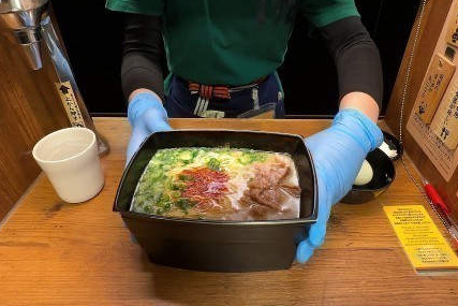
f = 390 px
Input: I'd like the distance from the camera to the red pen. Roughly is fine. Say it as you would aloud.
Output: forty-one centimetres
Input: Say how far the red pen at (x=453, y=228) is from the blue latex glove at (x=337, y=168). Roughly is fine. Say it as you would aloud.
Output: fourteen centimetres
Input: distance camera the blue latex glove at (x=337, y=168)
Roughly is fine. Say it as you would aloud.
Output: forty centimetres
